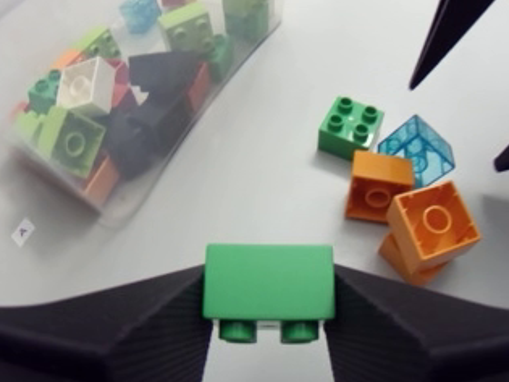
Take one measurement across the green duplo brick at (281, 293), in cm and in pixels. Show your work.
Real span ≈ 3.0 cm
Edge pixels: (204, 293), (333, 293)
Apparent span = 333 - 204 = 129 px
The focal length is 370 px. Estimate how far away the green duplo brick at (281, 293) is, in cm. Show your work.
Depth = focal length × real span / apparent span = 370 × 3.0 / 129 = 8.6 cm
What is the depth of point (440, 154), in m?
0.178
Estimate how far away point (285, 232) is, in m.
0.195
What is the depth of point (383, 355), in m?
0.056
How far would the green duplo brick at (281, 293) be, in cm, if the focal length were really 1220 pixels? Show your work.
Depth = focal length × real span / apparent span = 1220 × 3.0 / 129 = 28.4 cm
